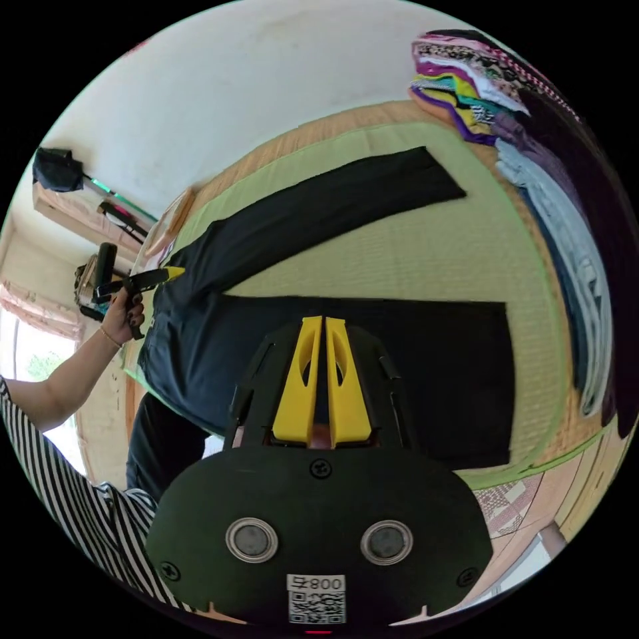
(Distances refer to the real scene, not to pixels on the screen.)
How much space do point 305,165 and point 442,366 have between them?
1.544ft

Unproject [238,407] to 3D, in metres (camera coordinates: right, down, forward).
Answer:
(-0.033, 0.032, 0.067)

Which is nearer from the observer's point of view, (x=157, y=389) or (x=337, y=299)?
(x=337, y=299)

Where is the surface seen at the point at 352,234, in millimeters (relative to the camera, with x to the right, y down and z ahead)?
(42, -124, 234)

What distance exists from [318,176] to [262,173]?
237 millimetres

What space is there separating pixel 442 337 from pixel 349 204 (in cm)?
22.5

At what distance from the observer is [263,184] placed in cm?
38.6

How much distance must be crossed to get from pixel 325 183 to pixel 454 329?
1.045 ft

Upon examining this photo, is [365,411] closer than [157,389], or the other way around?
[365,411]

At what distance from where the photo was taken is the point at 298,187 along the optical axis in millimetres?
316

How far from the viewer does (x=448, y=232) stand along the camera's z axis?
0.181 meters

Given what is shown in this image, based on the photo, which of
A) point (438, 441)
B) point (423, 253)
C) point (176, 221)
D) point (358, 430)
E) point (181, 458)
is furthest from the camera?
point (176, 221)

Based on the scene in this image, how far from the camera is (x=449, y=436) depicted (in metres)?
0.129

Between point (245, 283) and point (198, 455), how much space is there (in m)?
0.502

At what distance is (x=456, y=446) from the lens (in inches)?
4.84

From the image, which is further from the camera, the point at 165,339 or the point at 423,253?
the point at 165,339

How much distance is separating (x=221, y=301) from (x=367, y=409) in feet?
1.040

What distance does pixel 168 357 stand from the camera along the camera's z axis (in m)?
0.350

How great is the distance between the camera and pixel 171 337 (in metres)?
0.362

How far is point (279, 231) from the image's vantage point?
290mm

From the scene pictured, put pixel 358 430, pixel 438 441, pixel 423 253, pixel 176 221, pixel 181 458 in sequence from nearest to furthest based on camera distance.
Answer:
1. pixel 358 430
2. pixel 438 441
3. pixel 423 253
4. pixel 181 458
5. pixel 176 221

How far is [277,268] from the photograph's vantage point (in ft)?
0.903

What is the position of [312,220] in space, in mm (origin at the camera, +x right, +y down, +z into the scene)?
(-14, -166, 266)
